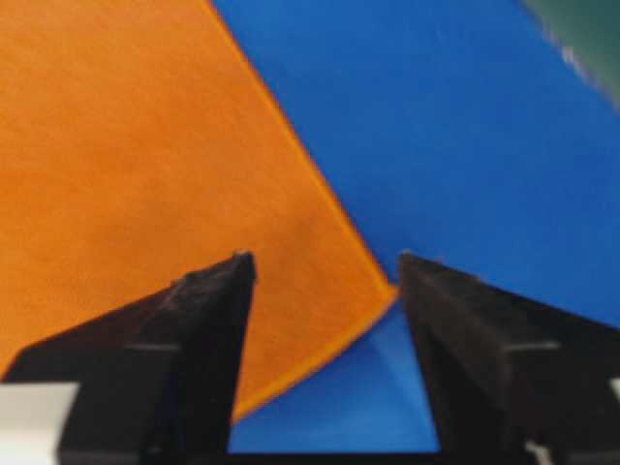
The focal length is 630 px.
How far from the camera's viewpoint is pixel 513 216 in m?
0.296

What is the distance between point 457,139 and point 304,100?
82mm

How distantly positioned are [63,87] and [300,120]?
13.1cm

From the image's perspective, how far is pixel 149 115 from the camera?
1.089ft

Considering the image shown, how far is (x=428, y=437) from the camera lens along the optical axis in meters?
0.264

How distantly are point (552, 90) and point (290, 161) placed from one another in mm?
139

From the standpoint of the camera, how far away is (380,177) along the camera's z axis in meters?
0.310

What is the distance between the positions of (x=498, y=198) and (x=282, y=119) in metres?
0.116

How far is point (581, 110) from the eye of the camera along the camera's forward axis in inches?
12.42

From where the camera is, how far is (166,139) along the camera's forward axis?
32.6 centimetres

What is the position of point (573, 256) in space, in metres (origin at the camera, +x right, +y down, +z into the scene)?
(0.122, 0.007, 0.286)

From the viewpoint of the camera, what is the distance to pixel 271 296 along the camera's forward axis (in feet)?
0.950

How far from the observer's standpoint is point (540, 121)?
315 millimetres

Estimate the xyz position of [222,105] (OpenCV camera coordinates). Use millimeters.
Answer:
(-44, -72, 332)

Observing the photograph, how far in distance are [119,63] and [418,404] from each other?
0.238 metres

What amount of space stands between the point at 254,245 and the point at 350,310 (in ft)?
0.181

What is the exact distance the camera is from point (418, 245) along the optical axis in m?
0.294

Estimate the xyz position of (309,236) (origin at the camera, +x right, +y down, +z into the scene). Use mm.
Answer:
(2, -2, 300)
